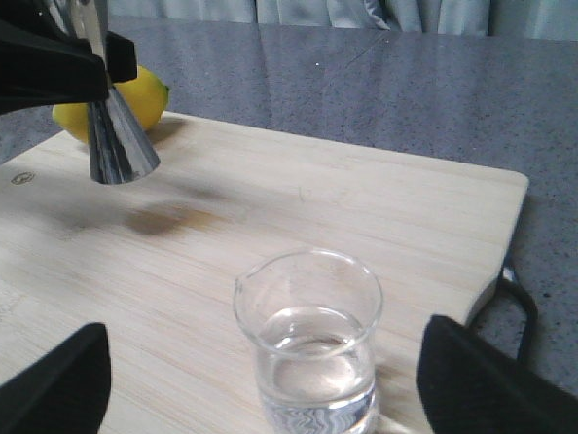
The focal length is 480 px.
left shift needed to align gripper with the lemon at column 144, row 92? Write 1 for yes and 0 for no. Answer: 1
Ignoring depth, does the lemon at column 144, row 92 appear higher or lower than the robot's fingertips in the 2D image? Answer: The lemon at column 144, row 92 is higher in the 2D image.
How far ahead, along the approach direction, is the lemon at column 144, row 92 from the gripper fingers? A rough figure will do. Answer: 0.28m or so.
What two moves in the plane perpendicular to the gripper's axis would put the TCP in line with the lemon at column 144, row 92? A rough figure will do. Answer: Move 0.09m left and 0.04m up.
